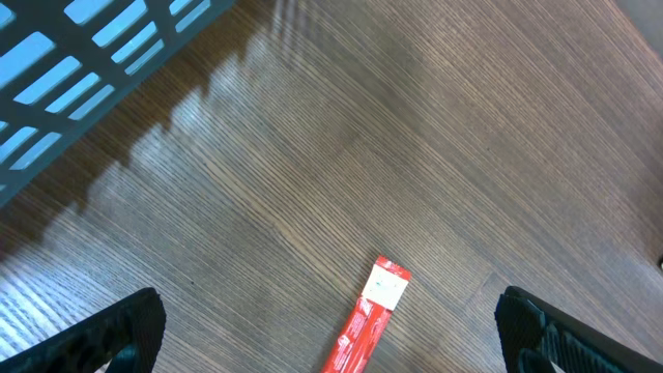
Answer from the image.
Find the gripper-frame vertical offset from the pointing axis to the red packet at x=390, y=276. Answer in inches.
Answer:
down 4.1 in
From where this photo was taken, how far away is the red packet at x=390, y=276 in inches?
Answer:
~10.2 in
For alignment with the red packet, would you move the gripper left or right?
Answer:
right
